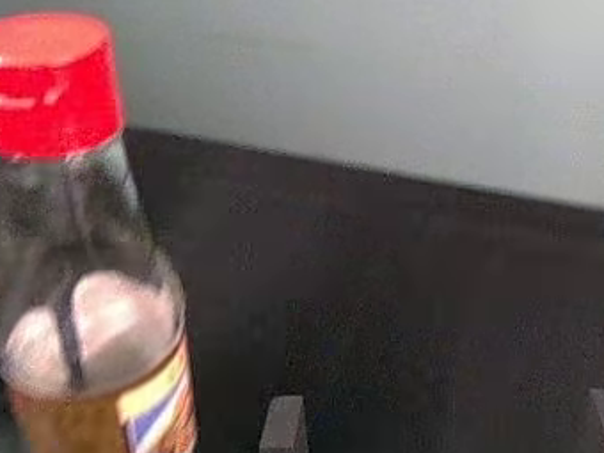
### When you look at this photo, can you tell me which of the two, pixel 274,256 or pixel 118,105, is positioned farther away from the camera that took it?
Pixel 274,256 is farther.

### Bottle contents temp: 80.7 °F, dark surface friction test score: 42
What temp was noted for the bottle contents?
80.7 °F

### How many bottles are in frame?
Just one

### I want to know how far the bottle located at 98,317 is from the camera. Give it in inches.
Its depth is about 7 inches.

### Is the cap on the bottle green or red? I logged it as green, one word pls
Red

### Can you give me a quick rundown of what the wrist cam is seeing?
A clear glass-like bottle with a red cap and a colorful label stands at the left, partly cut off by the frame. Behind it is a dark surface with a plain grey area above. Gripper tips poke in along the bottom edge.

